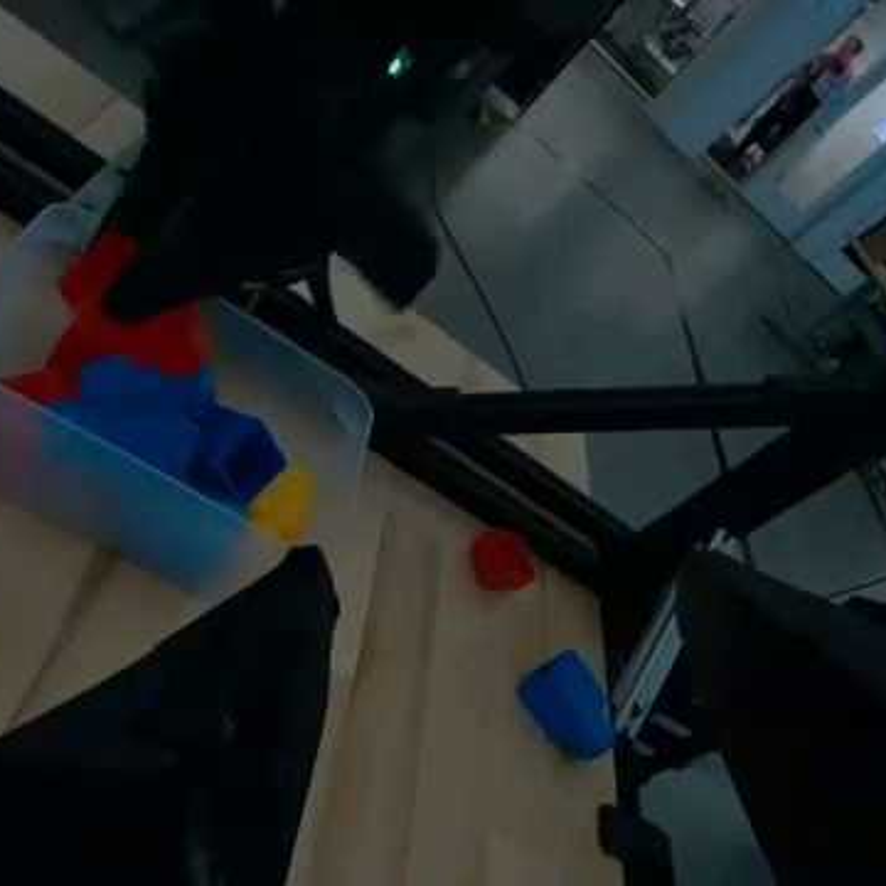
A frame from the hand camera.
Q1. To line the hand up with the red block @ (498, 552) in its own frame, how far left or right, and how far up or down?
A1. 2.6 cm to the right / 18.5 cm down.

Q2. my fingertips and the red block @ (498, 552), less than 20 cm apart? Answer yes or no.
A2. No.

